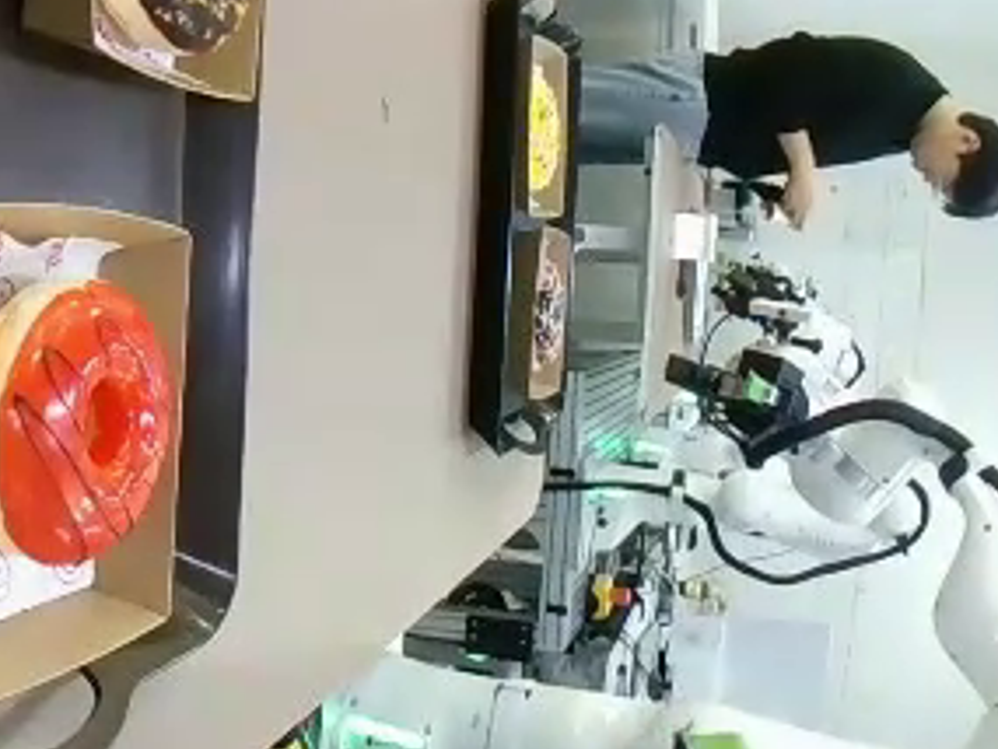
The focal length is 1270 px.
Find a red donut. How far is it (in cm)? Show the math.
Location: (68, 386)
Endpoints: (55, 565), (75, 282)
Apparent span = √((75 - 55)² + (565 - 282)²) = 284 px
True span ≈ 8.9 cm
Depth = focal length · true span / apparent span = 1270 · 8.9 / 284 = 39.8 cm
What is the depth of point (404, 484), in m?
0.835
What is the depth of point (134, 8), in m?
0.414
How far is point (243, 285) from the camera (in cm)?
52.3
